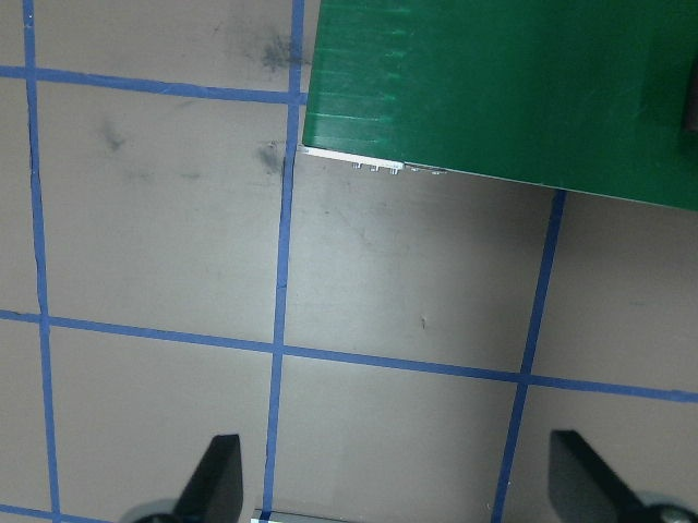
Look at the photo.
**Question:** Relative to the camera, is the point at (111, 309) nearer than the point at (564, 88)? True or false?
**Answer:** False.

**Question:** What distance separates the point at (173, 316) from the camera?
**Answer:** 50.1 centimeters.

**Question:** Which one is closer up, the point at (267, 28) or the point at (673, 501)?
**Answer:** The point at (267, 28).

**Question:** Tell me the distance from the camera to the point at (116, 327).
**Answer:** 50.9 centimeters.

**Question:** From the camera, how far is the point at (238, 218)?
**Answer:** 47.2 centimeters.

**Question:** In the actual world, the point at (267, 28) is how far from the point at (111, 309)?
**Answer:** 30.9 centimeters.

